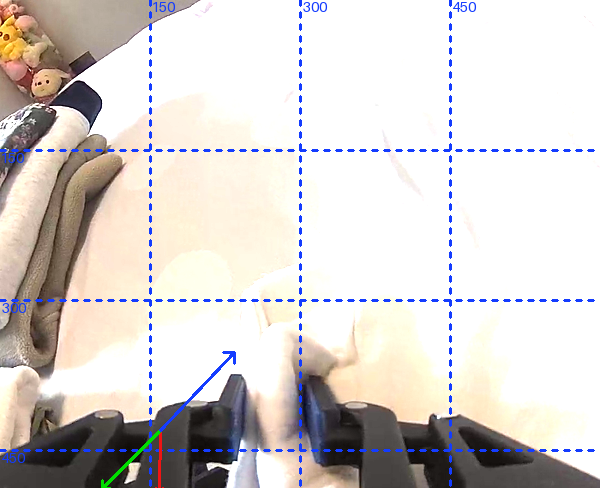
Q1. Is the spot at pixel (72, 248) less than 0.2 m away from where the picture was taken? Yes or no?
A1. No.

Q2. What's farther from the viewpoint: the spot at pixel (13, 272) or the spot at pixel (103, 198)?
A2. The spot at pixel (103, 198).

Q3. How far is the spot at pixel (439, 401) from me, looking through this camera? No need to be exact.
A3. Approximately 0.14 m.

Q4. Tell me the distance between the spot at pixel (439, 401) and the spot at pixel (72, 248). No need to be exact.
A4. Approximately 0.34 m.

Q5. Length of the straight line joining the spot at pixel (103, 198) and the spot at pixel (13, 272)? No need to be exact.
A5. Approximately 0.14 m.

